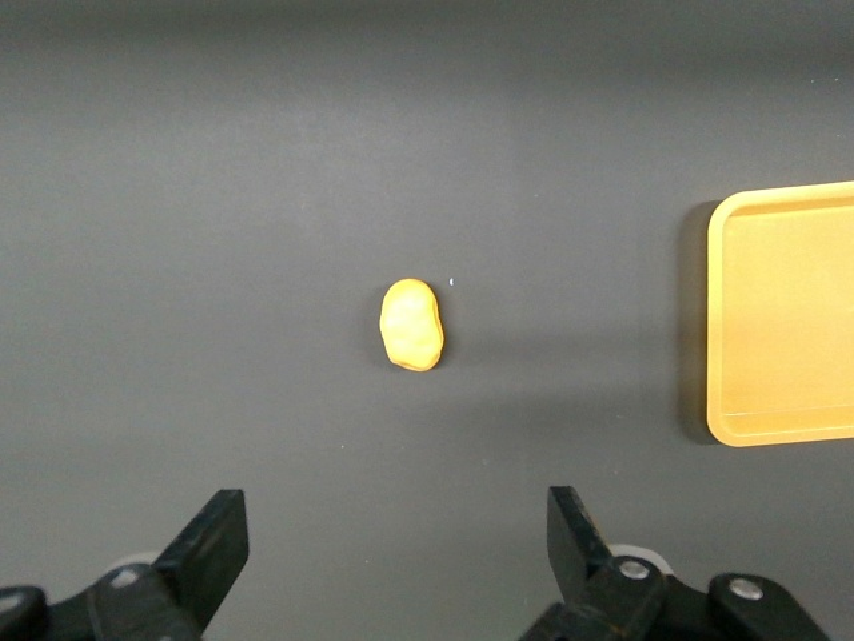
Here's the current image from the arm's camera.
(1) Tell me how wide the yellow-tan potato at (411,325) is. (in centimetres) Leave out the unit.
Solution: 6.5
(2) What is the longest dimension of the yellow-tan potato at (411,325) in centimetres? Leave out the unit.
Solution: 9.5
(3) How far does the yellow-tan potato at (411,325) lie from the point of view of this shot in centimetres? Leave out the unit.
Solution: 51.3
